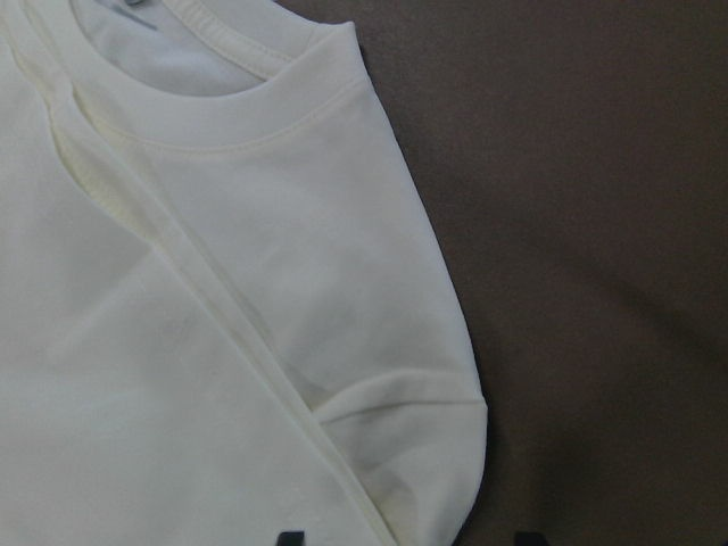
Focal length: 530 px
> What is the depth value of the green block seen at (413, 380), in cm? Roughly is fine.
green block not found
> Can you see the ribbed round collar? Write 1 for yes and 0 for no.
1
